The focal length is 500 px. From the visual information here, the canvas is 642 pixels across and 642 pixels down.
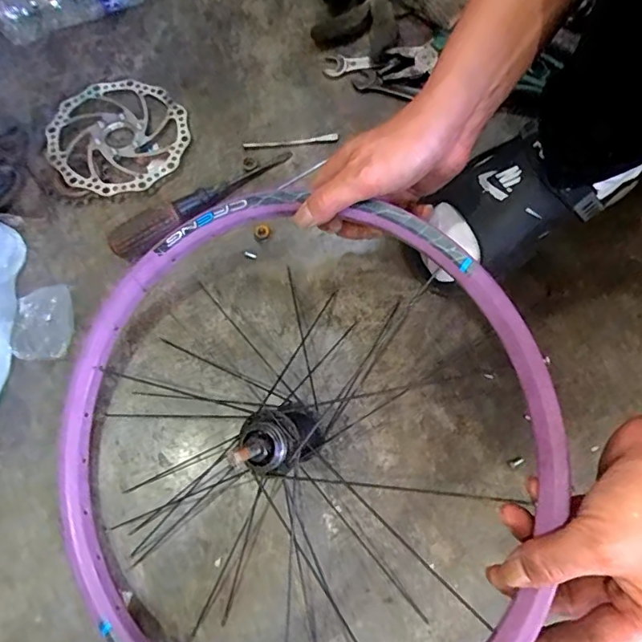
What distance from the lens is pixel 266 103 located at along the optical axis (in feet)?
1.887

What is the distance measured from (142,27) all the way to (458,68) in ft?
1.465

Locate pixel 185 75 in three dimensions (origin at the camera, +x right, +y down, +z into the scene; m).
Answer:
(-0.157, -0.286, 0.576)

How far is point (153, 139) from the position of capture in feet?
1.804

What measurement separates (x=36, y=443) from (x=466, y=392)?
0.416m

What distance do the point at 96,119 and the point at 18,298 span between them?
21.8 cm

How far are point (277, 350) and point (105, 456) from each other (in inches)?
7.58

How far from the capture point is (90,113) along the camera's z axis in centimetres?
56.4

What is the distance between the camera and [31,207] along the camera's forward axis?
1.757ft

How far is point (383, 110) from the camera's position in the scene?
56.0 centimetres

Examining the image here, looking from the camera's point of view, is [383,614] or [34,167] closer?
[383,614]

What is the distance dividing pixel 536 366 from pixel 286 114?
407 mm

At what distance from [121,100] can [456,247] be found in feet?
1.455

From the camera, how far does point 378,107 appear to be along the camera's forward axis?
0.560m

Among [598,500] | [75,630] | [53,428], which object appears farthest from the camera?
[53,428]

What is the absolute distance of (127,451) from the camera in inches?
18.72

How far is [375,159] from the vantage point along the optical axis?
346mm

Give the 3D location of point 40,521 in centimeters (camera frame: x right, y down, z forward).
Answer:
(-25.8, 18.4, 45.7)

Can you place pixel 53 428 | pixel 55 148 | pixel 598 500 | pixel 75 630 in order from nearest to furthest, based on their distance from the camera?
pixel 598 500
pixel 75 630
pixel 53 428
pixel 55 148

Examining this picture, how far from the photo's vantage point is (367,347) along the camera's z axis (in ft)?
1.632

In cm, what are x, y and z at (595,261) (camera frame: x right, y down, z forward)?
(28.2, -6.1, 50.8)

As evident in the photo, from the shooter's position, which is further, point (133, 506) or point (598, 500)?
point (133, 506)

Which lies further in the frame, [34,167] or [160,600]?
[34,167]
